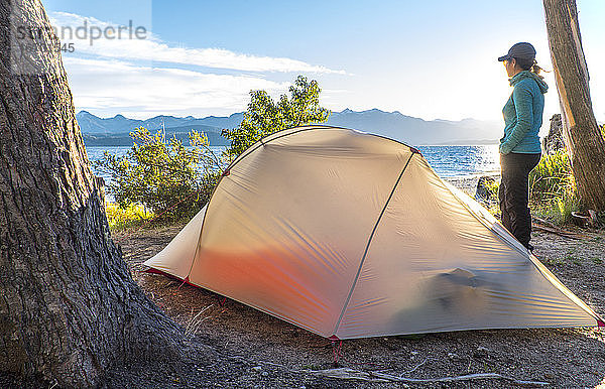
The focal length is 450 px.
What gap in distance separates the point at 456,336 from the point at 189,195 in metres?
6.63

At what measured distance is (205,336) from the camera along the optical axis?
340 cm

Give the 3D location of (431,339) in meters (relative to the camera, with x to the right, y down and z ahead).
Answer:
(0.96, 1.08, 3.38)

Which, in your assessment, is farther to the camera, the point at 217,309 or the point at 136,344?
the point at 217,309

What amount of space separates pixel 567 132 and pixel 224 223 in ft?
20.2

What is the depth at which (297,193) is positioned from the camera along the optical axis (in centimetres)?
388

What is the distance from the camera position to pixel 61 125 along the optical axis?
7.07ft

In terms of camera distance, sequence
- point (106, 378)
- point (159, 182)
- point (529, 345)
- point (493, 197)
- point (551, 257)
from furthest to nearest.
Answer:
point (493, 197)
point (159, 182)
point (551, 257)
point (529, 345)
point (106, 378)

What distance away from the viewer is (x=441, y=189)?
3.79 meters

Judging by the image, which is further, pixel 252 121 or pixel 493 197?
pixel 493 197

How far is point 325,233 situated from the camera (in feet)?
11.9

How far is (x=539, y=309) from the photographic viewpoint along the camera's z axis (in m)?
3.45

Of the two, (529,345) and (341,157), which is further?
(341,157)

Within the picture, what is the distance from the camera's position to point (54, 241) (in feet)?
6.77

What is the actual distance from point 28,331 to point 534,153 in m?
4.65

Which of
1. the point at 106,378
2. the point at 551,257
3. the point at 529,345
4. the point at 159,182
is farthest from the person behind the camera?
the point at 159,182

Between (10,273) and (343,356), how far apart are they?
2086 mm

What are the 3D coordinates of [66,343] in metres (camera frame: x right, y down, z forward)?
(-1.09, 0.69, 2.09)

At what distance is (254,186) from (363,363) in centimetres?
184

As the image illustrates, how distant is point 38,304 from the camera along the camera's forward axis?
2033mm

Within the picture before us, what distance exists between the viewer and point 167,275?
4.93 meters

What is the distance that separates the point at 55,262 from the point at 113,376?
2.16ft

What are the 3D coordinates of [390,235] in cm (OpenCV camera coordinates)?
(68, 32, 350)
